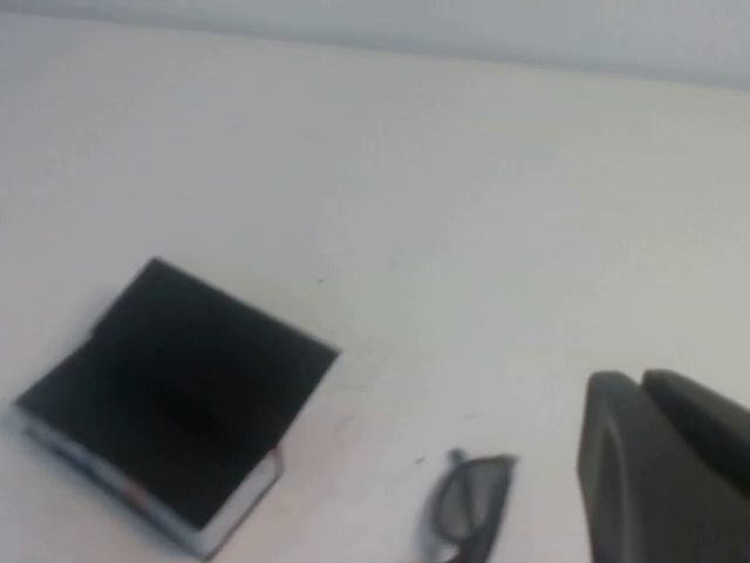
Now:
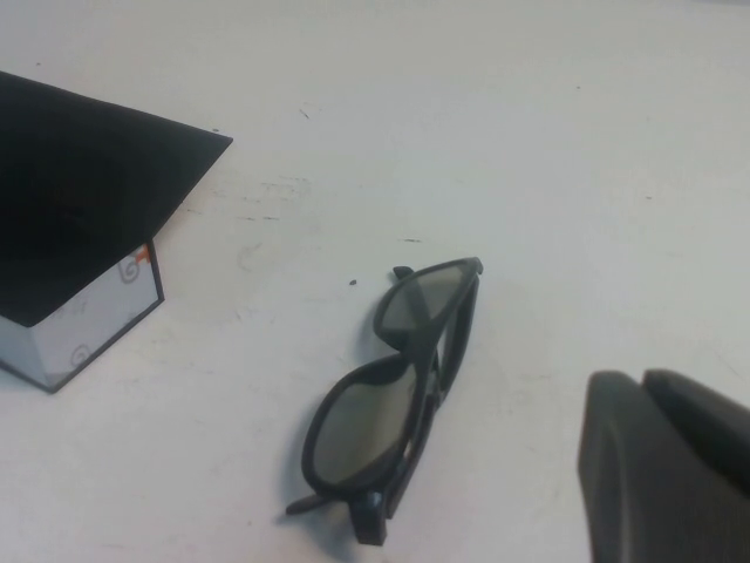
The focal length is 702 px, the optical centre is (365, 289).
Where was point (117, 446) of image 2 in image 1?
out of view
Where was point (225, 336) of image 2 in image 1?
[326, 511]
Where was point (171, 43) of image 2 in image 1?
[275, 172]
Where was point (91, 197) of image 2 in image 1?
[233, 403]
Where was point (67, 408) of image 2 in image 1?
out of view
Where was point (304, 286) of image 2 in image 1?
[383, 464]
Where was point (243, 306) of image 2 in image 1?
[338, 482]
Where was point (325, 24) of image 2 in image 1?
[405, 145]
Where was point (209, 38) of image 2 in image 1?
[306, 164]
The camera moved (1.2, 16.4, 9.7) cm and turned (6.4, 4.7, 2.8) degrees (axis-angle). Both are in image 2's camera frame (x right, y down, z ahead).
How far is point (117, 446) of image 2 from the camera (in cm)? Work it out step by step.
In image 1: out of view, so can't triangulate
Estimated depth ≈ 26.8 cm
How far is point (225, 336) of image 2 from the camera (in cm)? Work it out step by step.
In image 1: (326, 511)
Lens distortion: small
With the camera's turn undone = (326, 511) rotated by (-6.4, -4.7, -2.8) degrees = (278, 606)
Parallax in y = 606 − 336 = 270 px
Pixels from centre = 606 − 289 = 317 px
Depth = (focal length × move down − pixels from centre × move ahead) ÷ parallax = (702 × 16.4 − 317 × 9.7) ÷ 270 = (11512.8 − 3074.9) ÷ 270 = 8437.9 ÷ 270 = 31.3 cm
